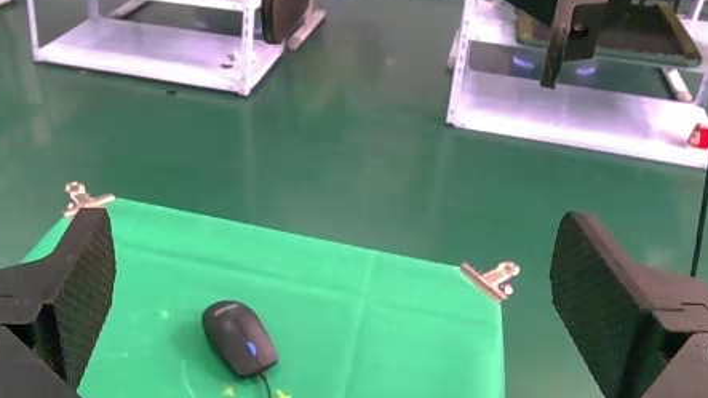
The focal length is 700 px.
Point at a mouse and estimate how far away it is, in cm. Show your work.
Location: (235, 331)
Edge pixels: (216, 303), (262, 372)
Apparent span = √((262 - 216)² + (372 - 303)²) = 83 px
Physical span ≈ 9.2 cm
Depth = focal length × physical span / apparent span = 700 × 9.2 / 83 = 77.6 cm
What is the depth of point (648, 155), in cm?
247.9
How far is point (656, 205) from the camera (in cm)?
228.8
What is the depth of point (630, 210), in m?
2.257
